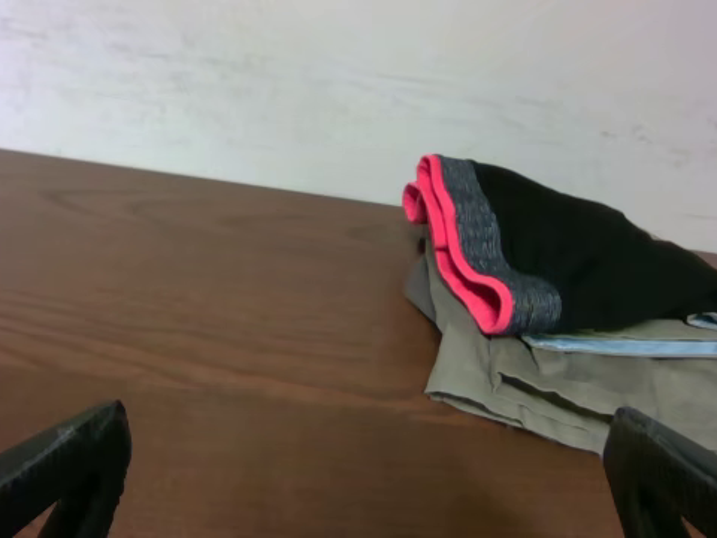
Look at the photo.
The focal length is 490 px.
Prompt: Is the black garment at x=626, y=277 still farther away than 650 mm along the line the tool tip is pointing? True or false?
Response: false

Prompt: how far till the fingertips are even with the cloth at x=553, y=268
Give it in millimeters. Reply in plain English.
Response: Along where the gripper points, the separation between its tips and the cloth at x=553, y=268 is 269 mm.

Prompt: Is the black garment positioned to the left or right of the gripper in this frame? Reply in plain English.
Response: To line up with the black garment, the gripper must shift right.

Prompt: Need the left-right offset of the cloth at x=553, y=268 wrt the fingertips. Give it in millimeters. Reply in plain English.
Response: The left/right displacement of the cloth at x=553, y=268 relative to the tool tip is 142 mm right.

